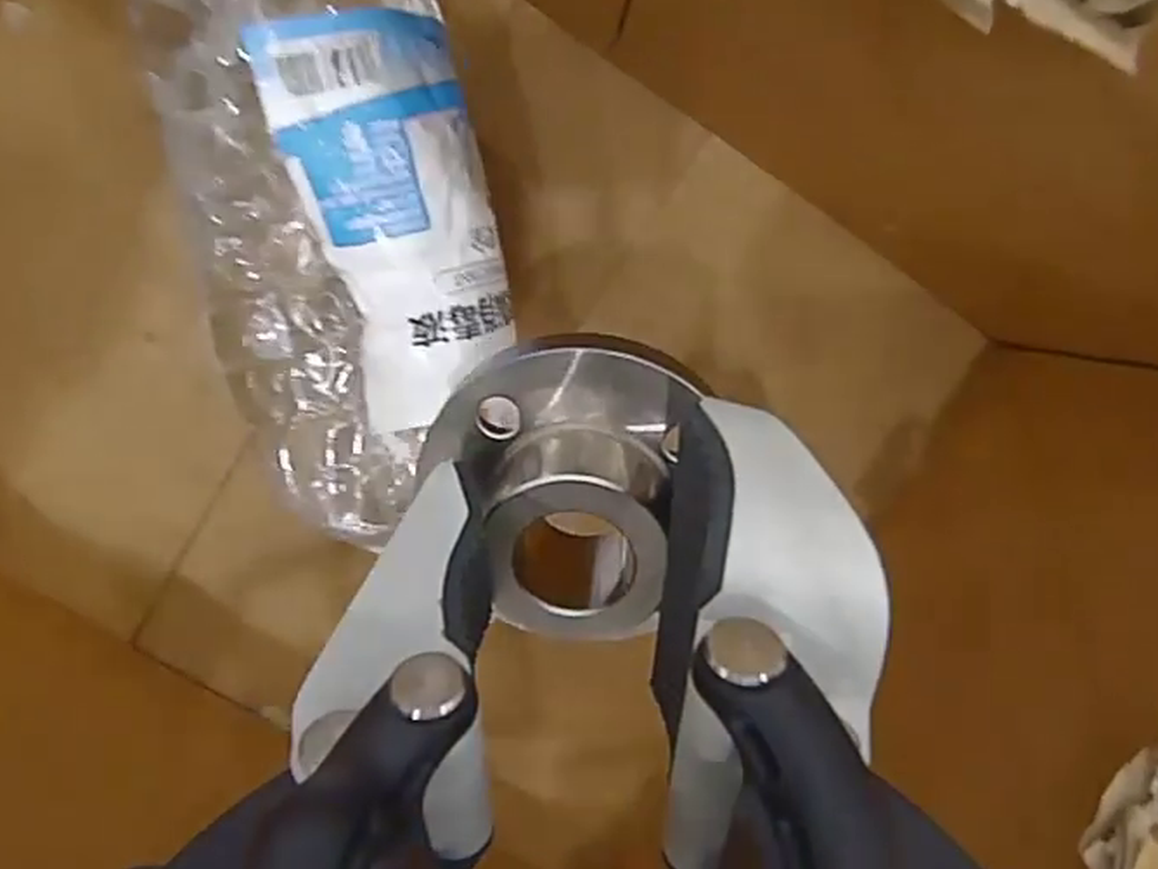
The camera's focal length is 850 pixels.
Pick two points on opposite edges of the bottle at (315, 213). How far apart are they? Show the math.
Actual size ≈ 7.4 cm
Edge pixels: (192, 245), (482, 171)
Size in the image = √((482 - 192)² + (245 - 171)²) = 299 px
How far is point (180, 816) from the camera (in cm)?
22.9
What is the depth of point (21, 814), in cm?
20.3
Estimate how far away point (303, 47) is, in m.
0.176
